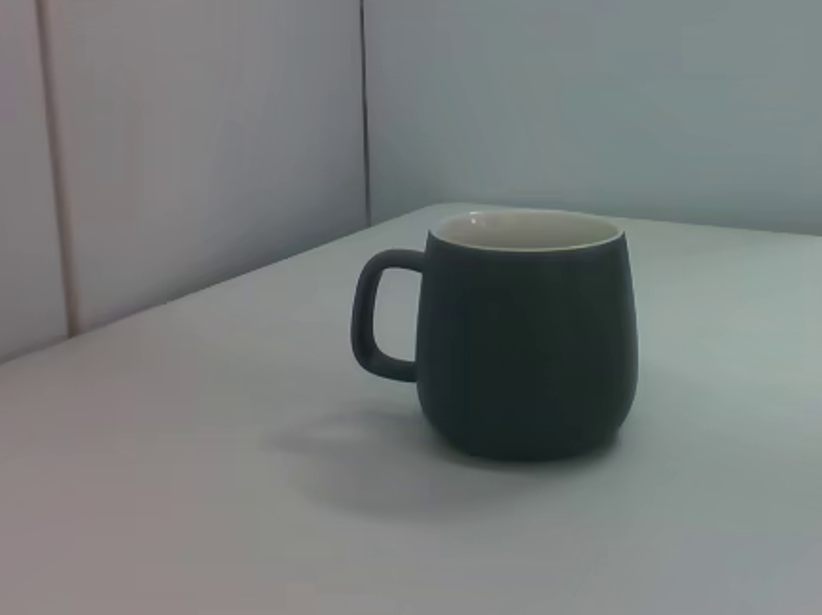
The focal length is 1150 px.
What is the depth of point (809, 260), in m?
0.782
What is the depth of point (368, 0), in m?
0.881
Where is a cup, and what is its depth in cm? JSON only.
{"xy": [523, 332], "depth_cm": 44.5}
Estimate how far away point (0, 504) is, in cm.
42.5
